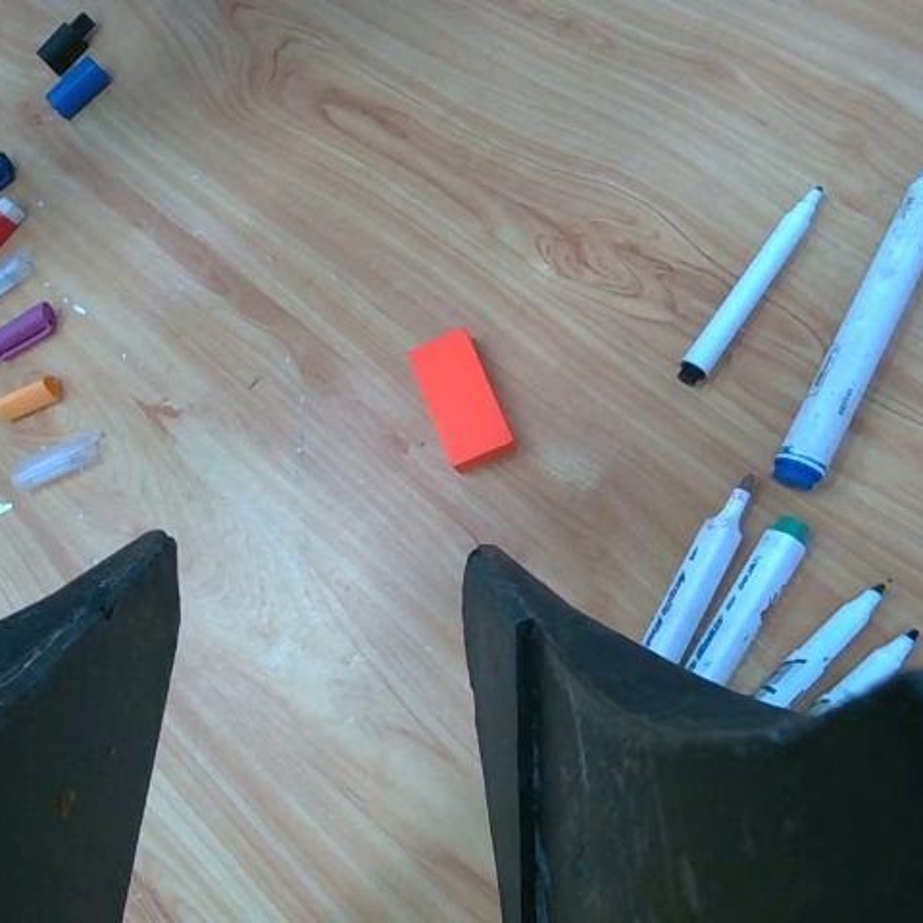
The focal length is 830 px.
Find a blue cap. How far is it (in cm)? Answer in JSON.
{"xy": [85, 81], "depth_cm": 41.6}
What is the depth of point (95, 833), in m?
0.102
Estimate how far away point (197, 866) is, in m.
0.308
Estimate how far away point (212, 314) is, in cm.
36.8
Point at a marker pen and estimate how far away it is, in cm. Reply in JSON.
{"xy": [781, 548], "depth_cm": 26.2}
